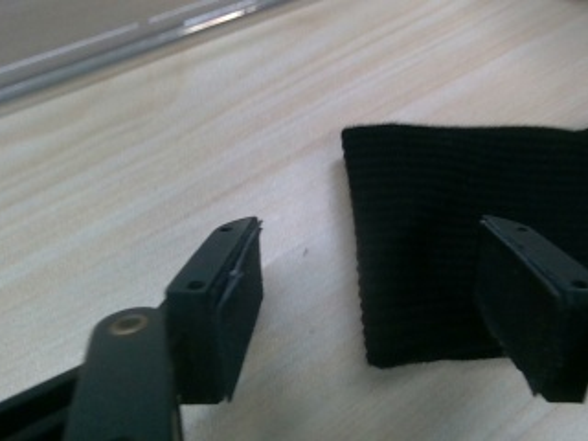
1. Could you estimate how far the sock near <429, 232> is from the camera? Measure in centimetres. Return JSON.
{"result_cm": 11.3}
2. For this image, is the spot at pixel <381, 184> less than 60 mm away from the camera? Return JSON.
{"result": false}
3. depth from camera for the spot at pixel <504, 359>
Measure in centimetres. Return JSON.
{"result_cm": 10.9}
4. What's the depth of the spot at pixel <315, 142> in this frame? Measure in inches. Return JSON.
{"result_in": 5.6}
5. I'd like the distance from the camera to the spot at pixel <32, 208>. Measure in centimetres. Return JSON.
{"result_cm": 12.9}
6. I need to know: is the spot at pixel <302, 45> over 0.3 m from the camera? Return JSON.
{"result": false}
